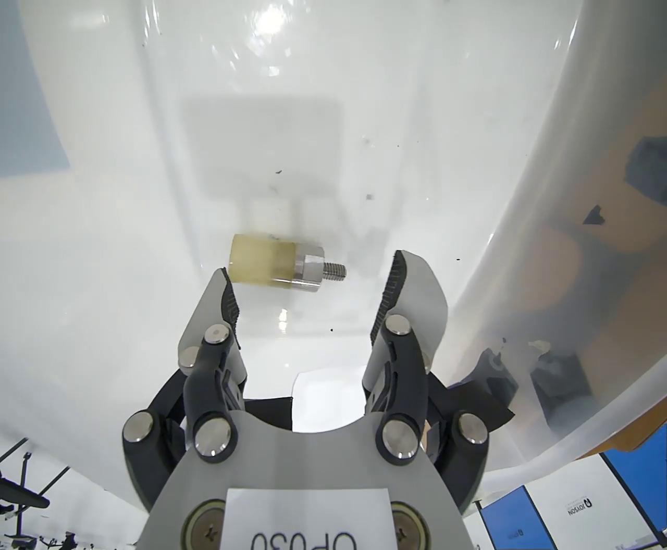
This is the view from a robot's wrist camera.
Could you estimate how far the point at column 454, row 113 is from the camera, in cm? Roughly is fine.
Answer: 10 cm.
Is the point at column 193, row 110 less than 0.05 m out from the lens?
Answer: No.
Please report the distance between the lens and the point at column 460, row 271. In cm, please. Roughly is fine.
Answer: 15 cm.
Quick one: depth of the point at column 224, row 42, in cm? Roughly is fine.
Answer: 9 cm.
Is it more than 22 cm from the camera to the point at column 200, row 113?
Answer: No.
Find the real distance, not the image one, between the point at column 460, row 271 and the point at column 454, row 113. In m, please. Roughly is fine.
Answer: 0.09 m.
